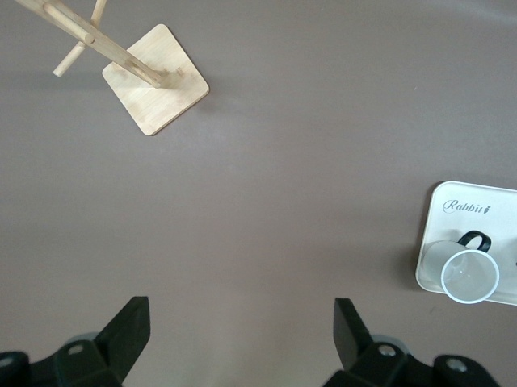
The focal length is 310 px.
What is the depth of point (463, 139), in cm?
59.5
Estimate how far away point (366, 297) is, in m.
0.64
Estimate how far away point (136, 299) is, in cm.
14.5
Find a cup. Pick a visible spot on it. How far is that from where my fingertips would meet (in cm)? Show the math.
Where the fingertips would meet: pixel (241, 315), depth ≈ 16.4 cm
Cup: pixel (465, 272), depth ≈ 60.6 cm
Ahead = object depth - fingertip depth = 60.6 - 16.4 = 44.2 cm
Right of the fingertips ≈ 41.0 cm
Down from the fingertips ≈ 8.5 cm
Distance = sqrt(ahead^2 + right^2 + down^2) = sqrt(44.2^2 + 41.0^2 + 8.5^2) = 60.9 cm
